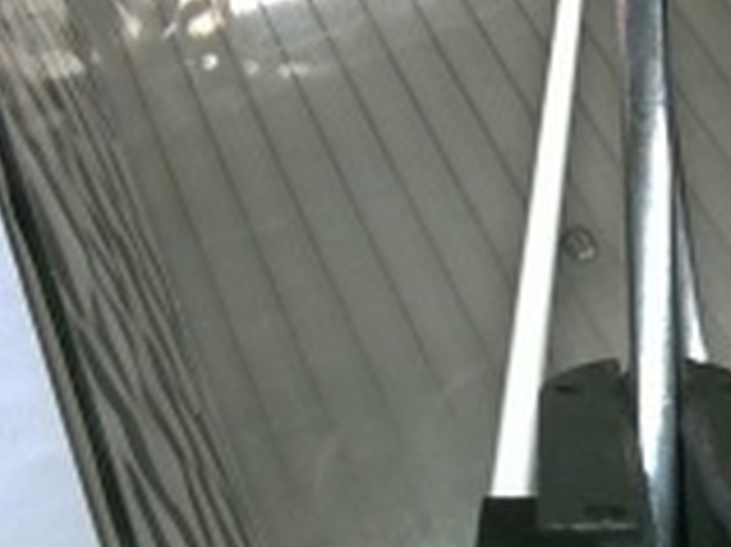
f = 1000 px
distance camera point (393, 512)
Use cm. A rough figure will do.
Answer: 17 cm
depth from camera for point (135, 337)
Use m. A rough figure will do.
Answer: 0.15 m
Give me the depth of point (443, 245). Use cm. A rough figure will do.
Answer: 20 cm
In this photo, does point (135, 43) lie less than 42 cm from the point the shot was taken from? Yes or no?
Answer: yes
